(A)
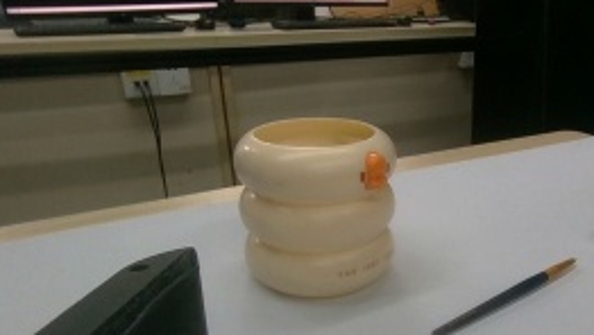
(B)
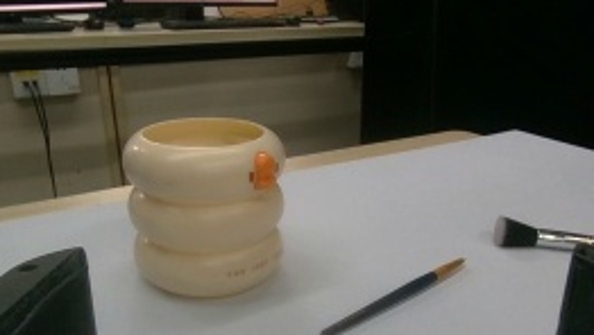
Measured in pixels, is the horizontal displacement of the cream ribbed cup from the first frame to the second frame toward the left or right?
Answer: Left
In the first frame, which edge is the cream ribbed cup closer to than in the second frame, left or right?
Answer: Right
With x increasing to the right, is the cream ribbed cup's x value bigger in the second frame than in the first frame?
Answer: No
